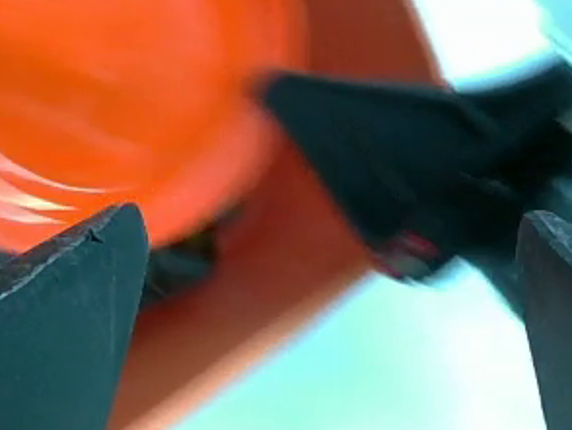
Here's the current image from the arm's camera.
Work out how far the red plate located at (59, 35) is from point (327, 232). 0.15 m
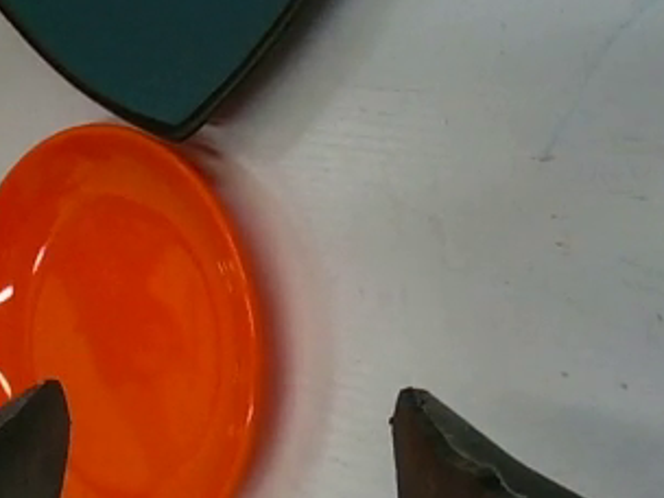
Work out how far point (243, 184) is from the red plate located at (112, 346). 0.08 m
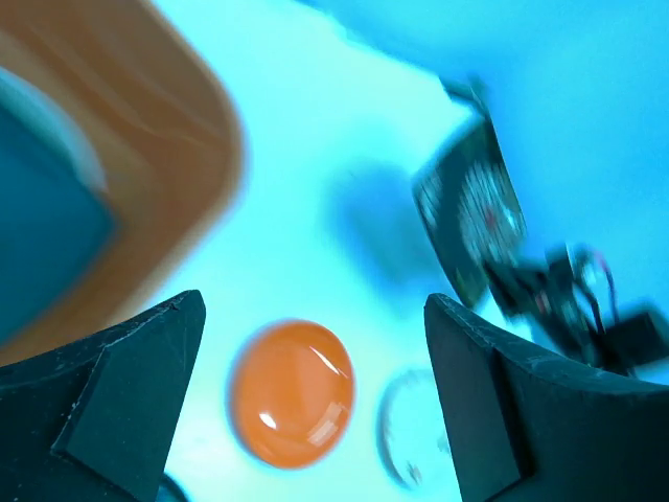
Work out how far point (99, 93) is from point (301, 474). 0.41 m
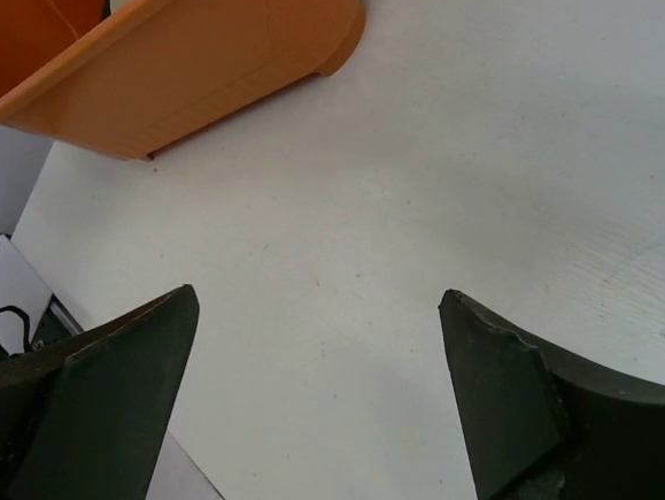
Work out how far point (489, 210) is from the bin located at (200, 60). 0.25 m
